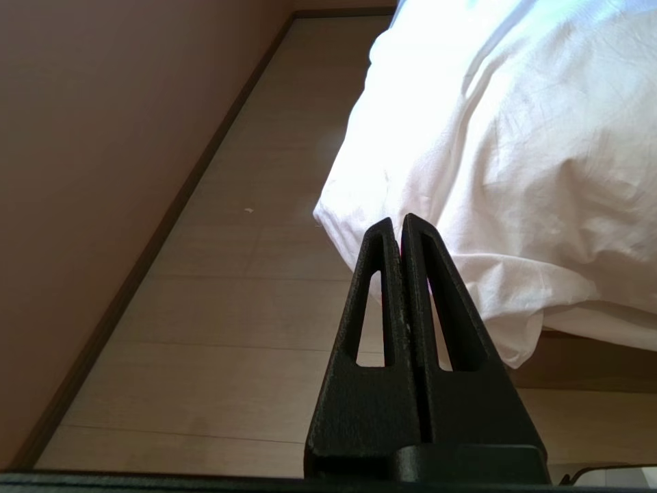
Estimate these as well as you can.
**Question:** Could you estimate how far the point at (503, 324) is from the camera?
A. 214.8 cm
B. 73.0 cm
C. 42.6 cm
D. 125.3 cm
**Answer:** C. 42.6 cm

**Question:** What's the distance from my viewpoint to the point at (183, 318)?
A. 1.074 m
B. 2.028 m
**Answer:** A. 1.074 m

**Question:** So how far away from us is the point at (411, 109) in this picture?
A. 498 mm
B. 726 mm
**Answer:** A. 498 mm

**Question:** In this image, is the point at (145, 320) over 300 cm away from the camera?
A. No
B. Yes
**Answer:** A. No

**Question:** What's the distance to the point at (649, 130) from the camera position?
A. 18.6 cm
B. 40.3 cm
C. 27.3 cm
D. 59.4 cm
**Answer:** B. 40.3 cm

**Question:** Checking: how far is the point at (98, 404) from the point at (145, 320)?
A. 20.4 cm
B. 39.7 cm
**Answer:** A. 20.4 cm

